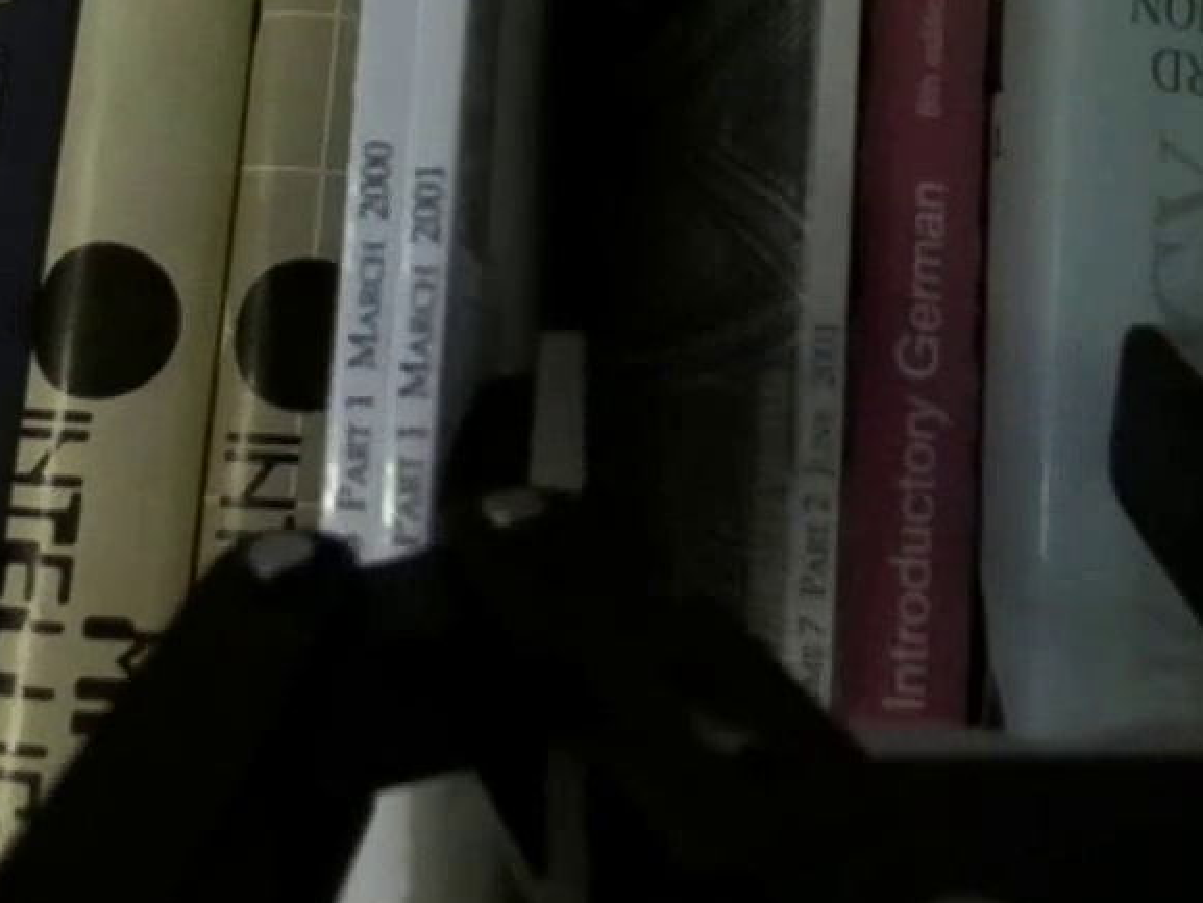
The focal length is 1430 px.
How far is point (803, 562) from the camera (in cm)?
16.9
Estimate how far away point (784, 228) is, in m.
0.184
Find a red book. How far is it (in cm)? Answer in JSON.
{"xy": [907, 520], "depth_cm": 17.7}
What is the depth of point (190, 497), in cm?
21.3
